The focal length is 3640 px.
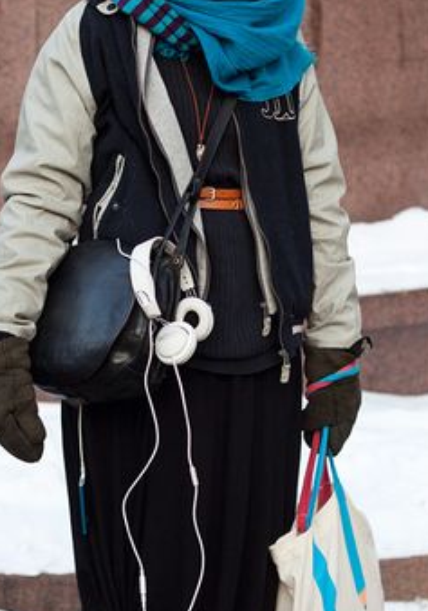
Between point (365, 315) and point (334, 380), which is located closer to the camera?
point (334, 380)

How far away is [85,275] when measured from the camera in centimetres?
632

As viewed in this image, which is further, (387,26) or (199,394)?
(387,26)

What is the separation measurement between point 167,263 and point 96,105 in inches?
12.6

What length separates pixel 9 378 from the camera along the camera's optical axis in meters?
6.20

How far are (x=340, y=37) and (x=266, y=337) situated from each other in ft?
20.6

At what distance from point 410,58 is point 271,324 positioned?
21.7ft

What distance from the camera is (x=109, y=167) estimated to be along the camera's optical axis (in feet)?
21.3

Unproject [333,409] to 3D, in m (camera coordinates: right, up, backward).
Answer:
(0.22, -0.19, -6.76)

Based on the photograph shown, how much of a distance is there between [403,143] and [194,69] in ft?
22.0

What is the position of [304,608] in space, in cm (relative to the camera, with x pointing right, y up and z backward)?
(16, -54, -653)

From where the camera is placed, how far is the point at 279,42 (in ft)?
21.0

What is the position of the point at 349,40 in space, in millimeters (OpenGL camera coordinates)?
(474, 925, -12747)

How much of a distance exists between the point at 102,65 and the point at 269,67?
12.5 inches

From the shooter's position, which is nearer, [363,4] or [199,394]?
[199,394]

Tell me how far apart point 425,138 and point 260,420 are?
6.76 metres

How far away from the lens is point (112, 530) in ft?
21.8

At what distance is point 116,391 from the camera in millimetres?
6276

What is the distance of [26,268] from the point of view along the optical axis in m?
6.29

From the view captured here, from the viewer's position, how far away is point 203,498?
6531 millimetres

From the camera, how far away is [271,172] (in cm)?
646
